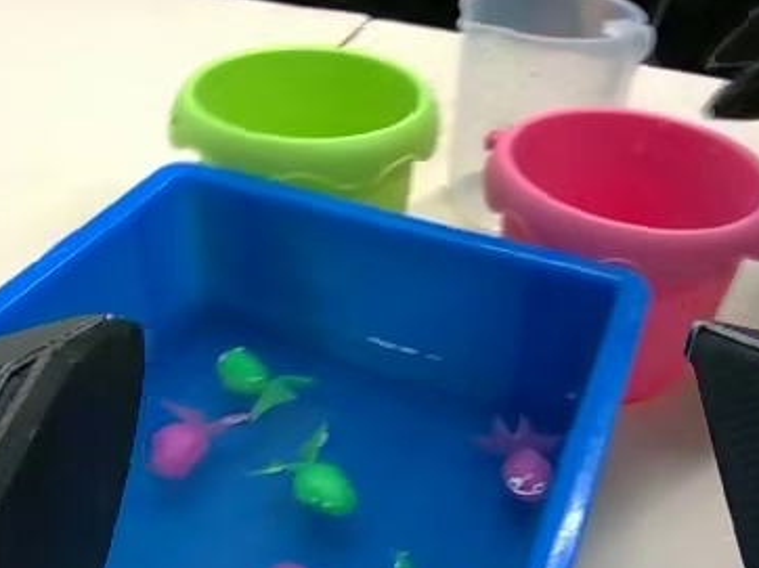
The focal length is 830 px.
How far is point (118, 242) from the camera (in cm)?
30.9
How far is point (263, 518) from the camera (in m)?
0.277
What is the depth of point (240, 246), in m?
0.330
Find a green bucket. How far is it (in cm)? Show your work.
Location: (326, 120)
Edge pixels: (188, 84), (434, 146)
Size in the image = √((434 - 188)² + (146 - 84)²) = 254 px
True size ≈ 11.5 cm
Distance from the camera = focal length × true size / size in the image = 830 × 11.5 / 254 = 37.6 cm
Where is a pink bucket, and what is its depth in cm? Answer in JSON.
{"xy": [646, 193], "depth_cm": 36.4}
